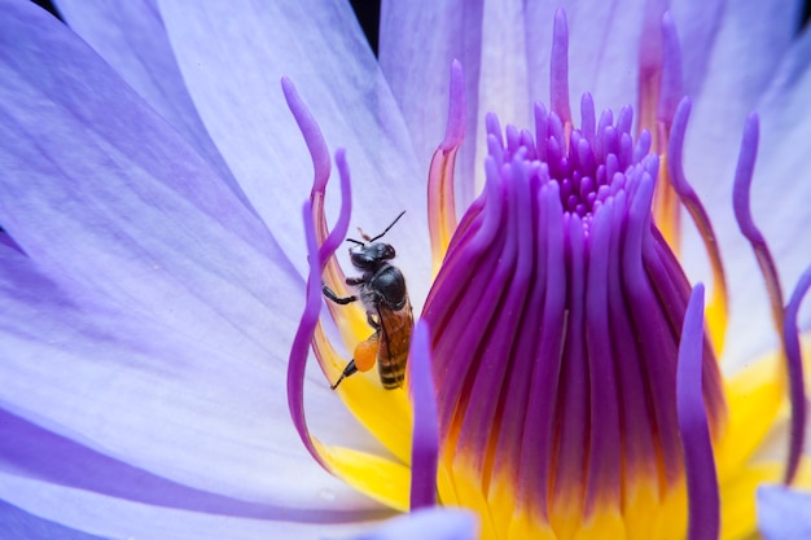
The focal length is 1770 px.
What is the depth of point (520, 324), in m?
0.11
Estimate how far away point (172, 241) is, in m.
0.11
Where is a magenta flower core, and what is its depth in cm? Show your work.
Pixel: (562, 324)
Edges: (555, 114), (566, 518)
Span in pixels = √((566 - 555)² + (518 - 114)²) = 404 px
Real span ≈ 2.5 cm
Distance = focal length × real span / span in pixels = 1770 × 2.5 / 404 = 11.0 cm
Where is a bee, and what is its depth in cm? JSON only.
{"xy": [378, 310], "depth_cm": 11.4}
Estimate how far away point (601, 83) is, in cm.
12.6
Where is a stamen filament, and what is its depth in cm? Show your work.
Pixel: (701, 224)
Edges: (680, 102), (719, 356)
Span in pixels = √((719 - 680)² + (356 - 102)²) = 257 px
Real span ≈ 1.7 cm
Distance = focal length × real span / span in pixels = 1770 × 1.7 / 257 = 11.7 cm
